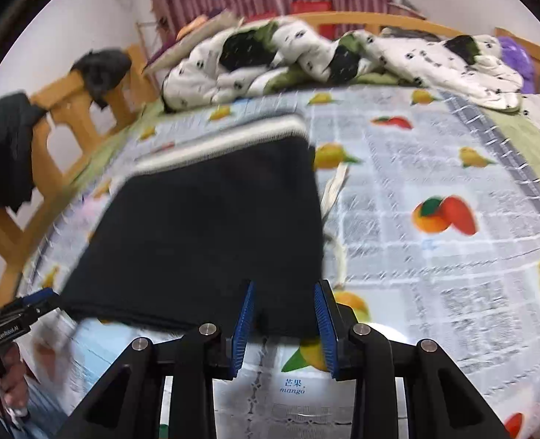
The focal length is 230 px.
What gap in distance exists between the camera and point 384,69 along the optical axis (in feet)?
1.681

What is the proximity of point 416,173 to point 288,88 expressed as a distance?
442mm

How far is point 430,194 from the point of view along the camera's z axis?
212 mm

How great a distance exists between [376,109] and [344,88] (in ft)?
0.502

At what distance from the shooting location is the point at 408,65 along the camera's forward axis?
44.1cm

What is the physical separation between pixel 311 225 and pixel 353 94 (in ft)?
1.413

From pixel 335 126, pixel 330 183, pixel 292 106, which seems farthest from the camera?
pixel 292 106

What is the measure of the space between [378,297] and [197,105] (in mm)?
723

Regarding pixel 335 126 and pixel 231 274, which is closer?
pixel 231 274

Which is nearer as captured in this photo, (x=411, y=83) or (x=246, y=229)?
(x=246, y=229)

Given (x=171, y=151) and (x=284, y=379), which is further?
(x=171, y=151)

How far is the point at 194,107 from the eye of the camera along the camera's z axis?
652mm

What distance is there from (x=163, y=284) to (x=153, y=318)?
0.104ft

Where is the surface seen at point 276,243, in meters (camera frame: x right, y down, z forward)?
(0.005, 0.018, 0.177)

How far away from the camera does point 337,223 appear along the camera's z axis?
21.5 centimetres

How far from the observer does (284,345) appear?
145 millimetres

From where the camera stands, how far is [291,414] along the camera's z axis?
0.352 ft

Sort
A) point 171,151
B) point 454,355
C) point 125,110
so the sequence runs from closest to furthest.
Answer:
point 454,355
point 171,151
point 125,110

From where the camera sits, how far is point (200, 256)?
18.6 centimetres

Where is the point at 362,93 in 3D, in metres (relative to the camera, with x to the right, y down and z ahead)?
(0.209, -0.298, 0.443)

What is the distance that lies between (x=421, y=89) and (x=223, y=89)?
53.8cm

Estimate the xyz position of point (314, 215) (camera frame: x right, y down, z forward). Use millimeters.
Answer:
(36, -4, 183)

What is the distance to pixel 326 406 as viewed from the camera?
0.349 feet
